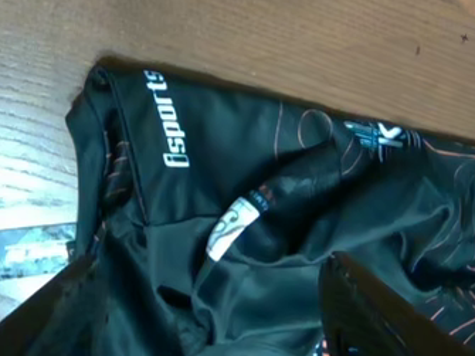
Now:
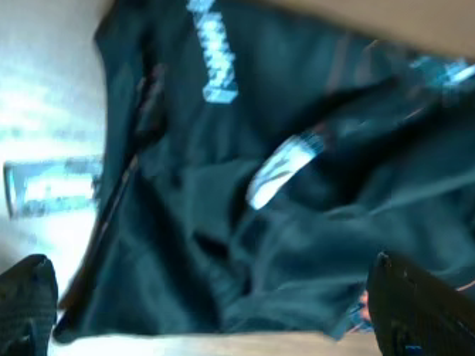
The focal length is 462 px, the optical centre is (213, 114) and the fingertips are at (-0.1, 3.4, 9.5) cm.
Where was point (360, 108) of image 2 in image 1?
[300, 168]
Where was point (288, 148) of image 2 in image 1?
[239, 205]
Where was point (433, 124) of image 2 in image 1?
[366, 178]
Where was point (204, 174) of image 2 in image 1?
[166, 232]
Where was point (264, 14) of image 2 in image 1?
[210, 93]
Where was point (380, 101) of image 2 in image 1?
[316, 161]
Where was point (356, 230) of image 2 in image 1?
[306, 277]
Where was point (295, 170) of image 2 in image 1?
[246, 225]
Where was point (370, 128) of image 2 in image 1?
[311, 184]
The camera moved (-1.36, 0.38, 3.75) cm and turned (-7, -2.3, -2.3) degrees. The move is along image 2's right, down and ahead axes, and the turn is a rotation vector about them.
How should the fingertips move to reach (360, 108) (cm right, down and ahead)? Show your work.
Match in image 1: (300, 168)
Lens distortion: small
With the camera's turn undone = (300, 168) rotated by (7, 2.3, 2.3) degrees = (318, 115)
Parallax in x = 318 − 360 = -42 px
Pixels from centre = 318 − 213 = 105 px
Depth = (focal length × move right − pixels from centre × move ahead) / parallax = (462 × (-1.36) − 105 × 3.75) / (-42) = (-628.32 − 393.75) / (-42) = -1022.07 / (-42) = 24.3 cm
Right of the camera = (x − centre x) × depth / focal length = (360 − 213) × 24.3 / 462 = 7.7 cm
Down from the camera = (y − centre y) × depth / focal length = (108 − 114) × 24.3 / 462 = -0.3 cm
From the fingertips = (right, down, depth) − fingertips = (7.7, -0.3, 24.3) − (-0.1, 3.4, 9.5) = (7.8, -3.7, 14.8) cm
Between the fingers? no
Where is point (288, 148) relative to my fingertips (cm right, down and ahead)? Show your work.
Match in image 1: (239, 205)
Lens distortion: small
With the camera's turn undone = (239, 205) rotated by (7, 2.3, 2.3) degrees = (255, 149)
Parallax in x = 255 − 288 = -33 px
Pixels from centre = 255 − 213 = 42 px
Depth = (focal length × move right − pixels from centre × move ahead) / parallax = (462 × (-1.36) − 42 × 3.75) / (-33) = (-628.32 − 157.5) / (-33) = -785.82 / (-33) = 23.8 cm
Right of the camera = (x − centre x) × depth / focal length = (288 − 213) × 23.8 / 462 = 3.9 cm
Down from the camera = (y − centre y) × depth / focal length = (148 − 114) × 23.8 / 462 = 1.8 cm
From the fingertips = (right, down, depth) − fingertips = (3.9, 1.8, 23.8) − (-0.1, 3.4, 9.5) = (4.0, -1.6, 14.3) cm
Between the fingers? no
